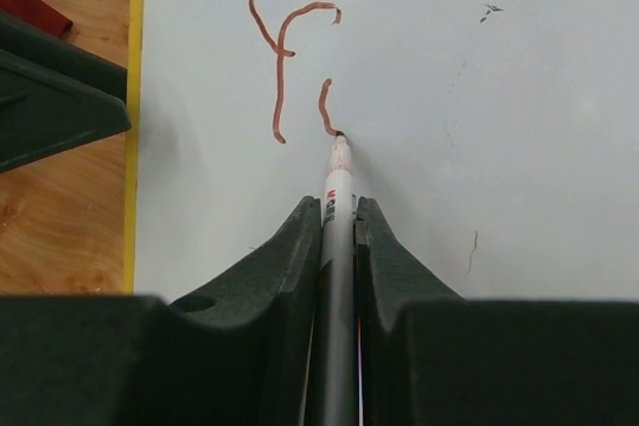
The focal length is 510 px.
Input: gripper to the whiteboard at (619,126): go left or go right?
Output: Right.
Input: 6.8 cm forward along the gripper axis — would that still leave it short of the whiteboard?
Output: Nope.
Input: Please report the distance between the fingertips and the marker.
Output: 6.6 cm.
